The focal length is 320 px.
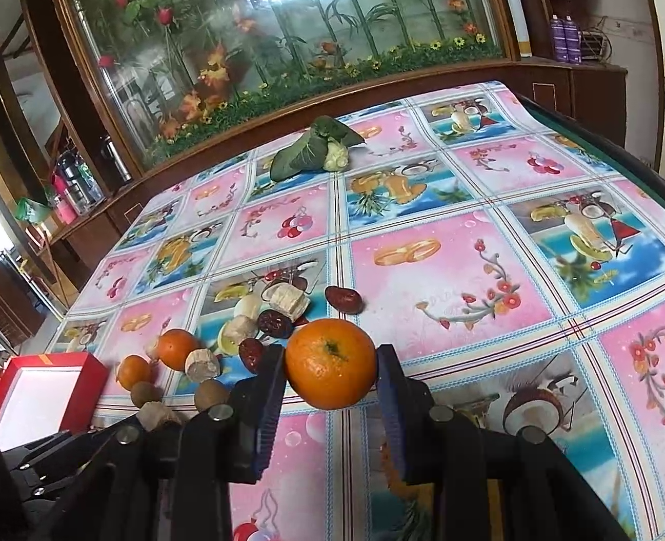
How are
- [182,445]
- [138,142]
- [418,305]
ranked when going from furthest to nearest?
1. [138,142]
2. [418,305]
3. [182,445]

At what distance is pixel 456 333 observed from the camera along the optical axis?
17.8 cm

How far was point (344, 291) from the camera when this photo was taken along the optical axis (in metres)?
0.213

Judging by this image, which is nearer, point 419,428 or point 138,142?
point 419,428

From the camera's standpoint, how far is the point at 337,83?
1121 millimetres

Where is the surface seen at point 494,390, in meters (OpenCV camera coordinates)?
(0.086, 0.063, 0.142)

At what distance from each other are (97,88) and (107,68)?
11.2cm

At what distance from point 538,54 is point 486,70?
1.331ft

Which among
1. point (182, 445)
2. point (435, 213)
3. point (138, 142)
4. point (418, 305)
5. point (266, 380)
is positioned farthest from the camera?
point (138, 142)

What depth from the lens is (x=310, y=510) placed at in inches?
4.83

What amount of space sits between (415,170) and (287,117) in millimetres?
973

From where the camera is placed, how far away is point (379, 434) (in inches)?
5.77

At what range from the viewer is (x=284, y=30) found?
1.000m

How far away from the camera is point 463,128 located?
412mm

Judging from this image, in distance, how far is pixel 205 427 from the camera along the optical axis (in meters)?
0.067

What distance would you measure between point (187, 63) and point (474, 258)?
139.9 cm

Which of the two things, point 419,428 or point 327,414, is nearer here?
point 419,428

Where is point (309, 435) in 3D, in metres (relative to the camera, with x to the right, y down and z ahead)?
(-0.013, 0.091, 0.157)

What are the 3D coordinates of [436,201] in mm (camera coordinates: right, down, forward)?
(101, -67, 290)

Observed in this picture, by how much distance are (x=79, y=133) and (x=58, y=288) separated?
1.152 meters

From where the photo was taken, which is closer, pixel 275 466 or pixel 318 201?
pixel 275 466

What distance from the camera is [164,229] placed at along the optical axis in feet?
1.592
